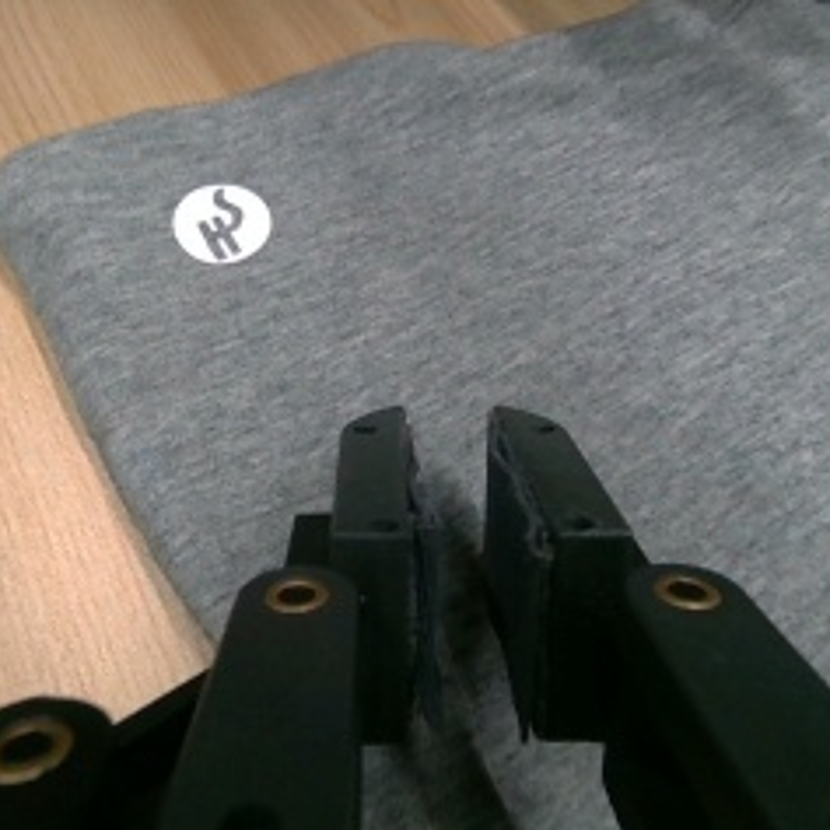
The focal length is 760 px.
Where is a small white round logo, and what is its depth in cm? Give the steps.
Location: (222, 222)
Edge pixels: (173, 224), (271, 224)
Apparent span = 271 - 173 = 98 px
Actual span ≈ 2.1 cm
Distance = focal length · actual span / apparent span = 760 · 2.1 / 98 = 16.3 cm
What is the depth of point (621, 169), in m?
0.174
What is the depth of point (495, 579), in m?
0.093
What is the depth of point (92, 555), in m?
0.127
